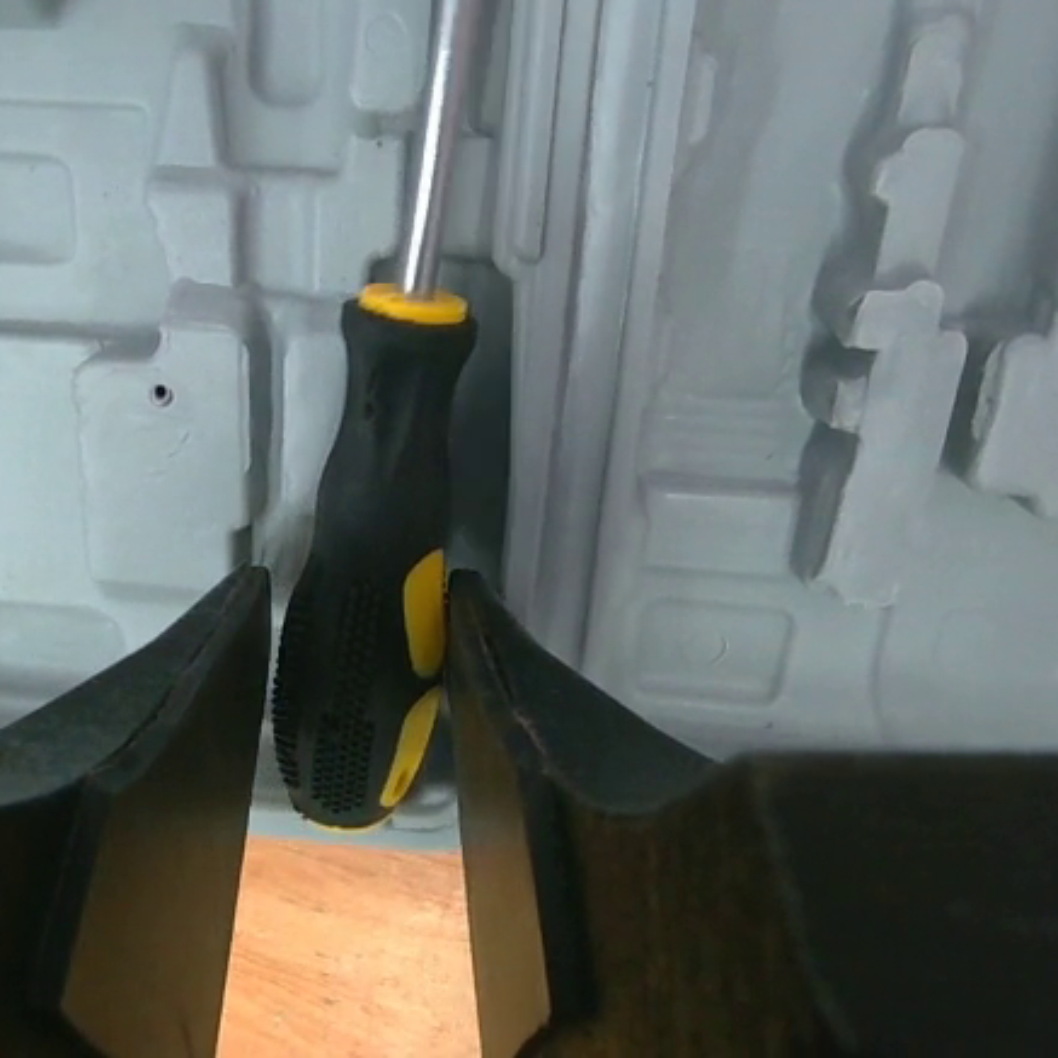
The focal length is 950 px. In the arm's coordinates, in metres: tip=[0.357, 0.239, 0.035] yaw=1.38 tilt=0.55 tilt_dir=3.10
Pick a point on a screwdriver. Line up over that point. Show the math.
Screwdriver: pixel (364, 635)
Spot straight below the gripper: (356, 594)
Offset right in the picture: about 0.003 m
Offset up in the picture: about 0.004 m
Picture right, in the arm's axes = (cos(yaw), sin(yaw)) = (cos(1.38), sin(1.38)) = (0.190, 0.982)
Picture up, in the arm's axes = (-sin(yaw), cos(yaw)) = (-0.982, 0.190)
Move = offset right * picture right + offset up * picture up = 0.003 * (0.190, 0.982) + 0.004 * (-0.982, 0.190) = (-0.003, 0.004) m
Target = tip + move = (0.357, 0.239) + (-0.003, 0.004) = (0.354, 0.243) m
Length of the move = sqrt((-0.003)^2 + 0.004^2) = 0.005 m
Lined up to begin with (within 0.02 m)? 0.005 < 0.02, so yes
